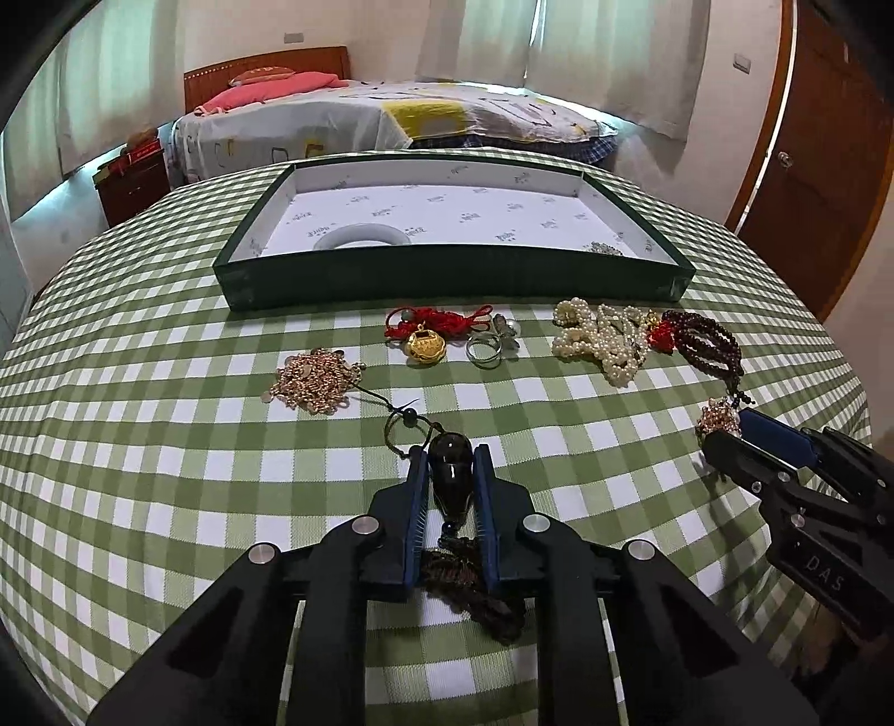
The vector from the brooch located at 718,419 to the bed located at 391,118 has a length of 64 cm.
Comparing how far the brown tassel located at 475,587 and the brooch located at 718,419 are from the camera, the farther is the brooch.
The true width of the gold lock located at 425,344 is 2 cm.
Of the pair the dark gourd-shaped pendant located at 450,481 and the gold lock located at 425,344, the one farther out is the gold lock.
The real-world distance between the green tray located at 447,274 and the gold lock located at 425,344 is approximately 5 cm.
